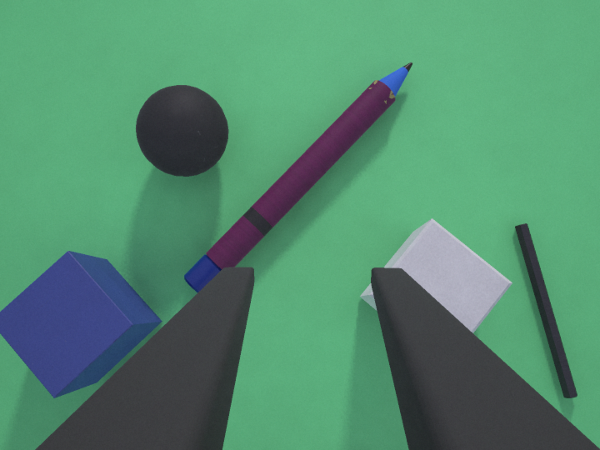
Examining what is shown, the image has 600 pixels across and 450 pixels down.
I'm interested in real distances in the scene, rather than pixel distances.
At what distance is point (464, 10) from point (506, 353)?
167mm

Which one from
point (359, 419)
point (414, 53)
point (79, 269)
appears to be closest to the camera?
point (79, 269)

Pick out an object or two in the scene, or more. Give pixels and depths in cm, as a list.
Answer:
- marker (297, 179): 22.5 cm
- block (448, 274): 19.3 cm
- ball (182, 130): 20.4 cm

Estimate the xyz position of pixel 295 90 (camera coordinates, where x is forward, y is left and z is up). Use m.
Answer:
(0.246, 0.002, 0.066)

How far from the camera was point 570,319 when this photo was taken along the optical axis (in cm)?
22.7

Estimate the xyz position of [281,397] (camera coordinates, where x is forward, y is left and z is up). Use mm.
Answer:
(224, 8, -77)

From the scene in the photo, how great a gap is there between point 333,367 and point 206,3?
0.617 ft

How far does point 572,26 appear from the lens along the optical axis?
249 mm

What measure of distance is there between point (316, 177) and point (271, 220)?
0.093ft

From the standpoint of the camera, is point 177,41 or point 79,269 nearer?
point 79,269

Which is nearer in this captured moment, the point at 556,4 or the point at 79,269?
the point at 79,269

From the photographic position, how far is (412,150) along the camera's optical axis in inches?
9.48

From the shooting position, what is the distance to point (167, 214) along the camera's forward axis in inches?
9.36

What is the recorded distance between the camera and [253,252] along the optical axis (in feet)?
0.77

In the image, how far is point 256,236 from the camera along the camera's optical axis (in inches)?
8.81

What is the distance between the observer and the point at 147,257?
0.770ft

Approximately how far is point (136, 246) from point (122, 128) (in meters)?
0.06

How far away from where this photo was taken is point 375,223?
0.773 ft
